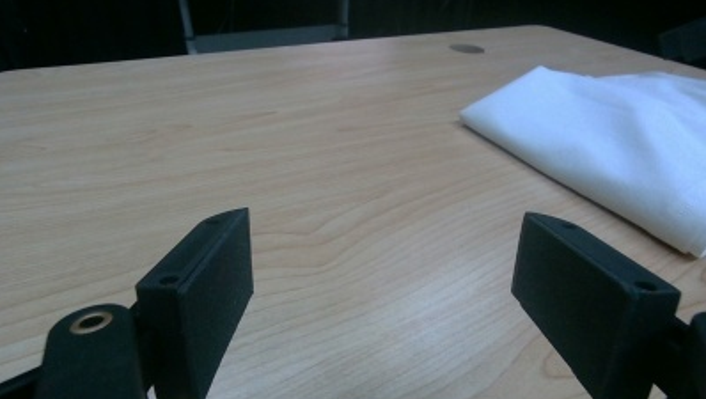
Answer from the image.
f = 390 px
farther target (pixel column 447, row 378, pixel column 222, row 89): pixel column 222, row 89
depth reading for the round brass-ringed eyelet located at column 89, row 323 (centimeters): 6.2
greater camera distance (pixel column 430, row 318, pixel column 304, row 247): pixel column 304, row 247
lens-to-pixel column 623, row 164 distance (centimeters): 23.2
viewer distance to pixel column 646, row 300 (centimeters): 6.5
pixel column 93, row 174 depth value (centimeters): 24.8
the round brass-ringed eyelet located at column 89, row 323 / pixel column 623, row 164 distance (centimeters): 27.0
